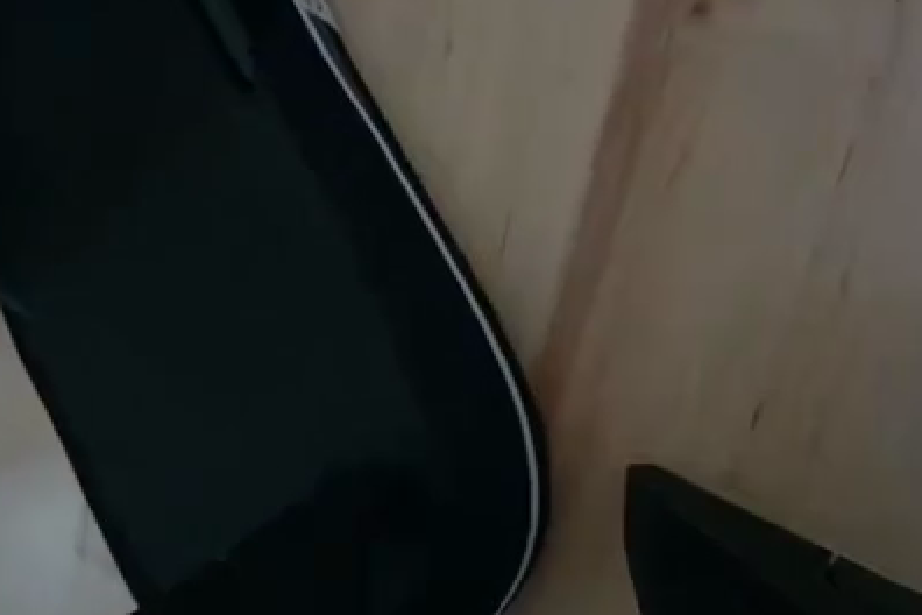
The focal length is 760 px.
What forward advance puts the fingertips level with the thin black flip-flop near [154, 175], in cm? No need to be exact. roughly 5cm
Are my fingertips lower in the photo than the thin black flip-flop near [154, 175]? yes
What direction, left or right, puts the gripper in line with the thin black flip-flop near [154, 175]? left
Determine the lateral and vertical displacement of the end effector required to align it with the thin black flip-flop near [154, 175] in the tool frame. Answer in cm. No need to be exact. 6cm to the left / 4cm up
